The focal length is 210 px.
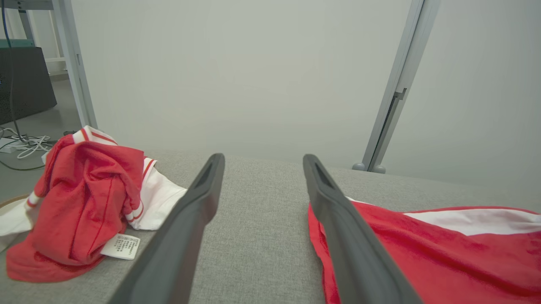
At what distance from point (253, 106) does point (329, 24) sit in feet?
1.024

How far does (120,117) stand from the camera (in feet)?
2.354

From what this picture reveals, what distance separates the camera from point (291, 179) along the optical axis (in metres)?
0.364

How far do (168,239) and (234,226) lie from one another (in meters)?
0.202

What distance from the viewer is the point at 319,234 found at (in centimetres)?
23.5

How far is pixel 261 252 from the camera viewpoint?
222 mm

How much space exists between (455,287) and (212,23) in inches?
27.62

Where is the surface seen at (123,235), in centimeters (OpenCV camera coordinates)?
(-16.1, 9.6, 21.8)

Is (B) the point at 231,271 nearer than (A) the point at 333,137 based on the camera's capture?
Yes

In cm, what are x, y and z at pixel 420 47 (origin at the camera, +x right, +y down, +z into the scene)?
(40.2, -27.0, 54.6)

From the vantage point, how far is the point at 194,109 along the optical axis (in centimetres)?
68.0

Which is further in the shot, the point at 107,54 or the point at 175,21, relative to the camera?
the point at 107,54

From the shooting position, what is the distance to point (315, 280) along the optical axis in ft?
0.653

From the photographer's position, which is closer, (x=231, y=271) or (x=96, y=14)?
(x=231, y=271)

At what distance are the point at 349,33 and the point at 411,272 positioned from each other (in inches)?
22.02

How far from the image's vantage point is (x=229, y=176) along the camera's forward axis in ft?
1.160

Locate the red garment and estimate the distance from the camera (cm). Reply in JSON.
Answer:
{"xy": [444, 248], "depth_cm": 21.4}

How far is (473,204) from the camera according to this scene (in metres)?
0.338
